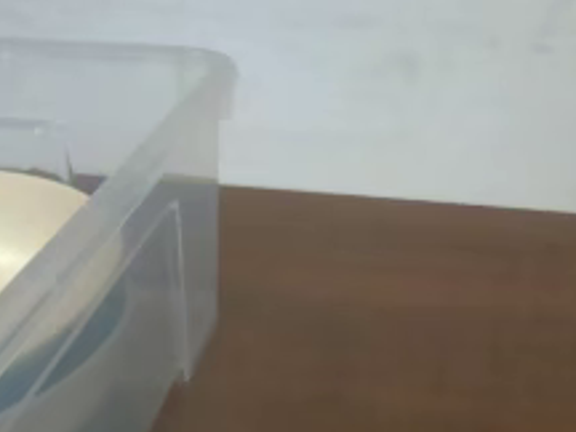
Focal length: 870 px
From where the picture was taken, the spot at [572, 236] is about 57 centimetres away.
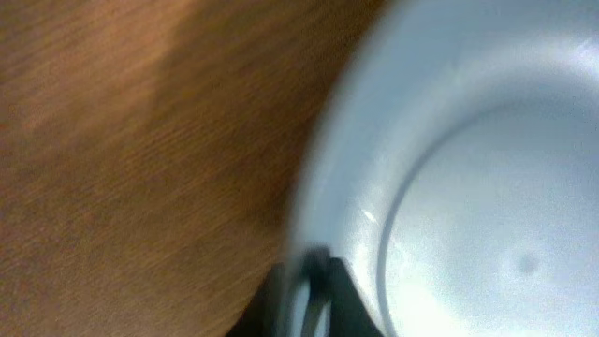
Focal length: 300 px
From where the picture was taken, the spot at [148, 318] is about 10 centimetres away.
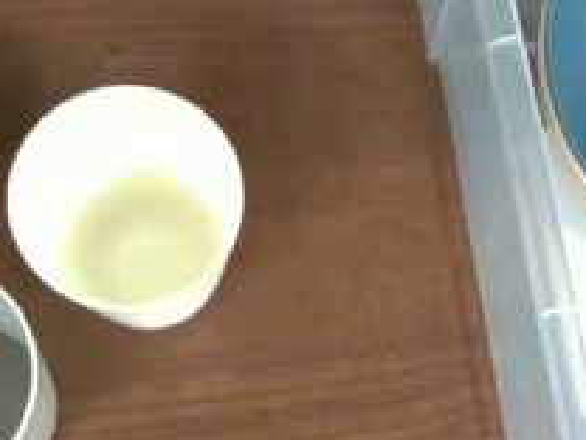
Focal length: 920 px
From where the picture was taken, the spot at [21, 438] is about 28 centimetres away.
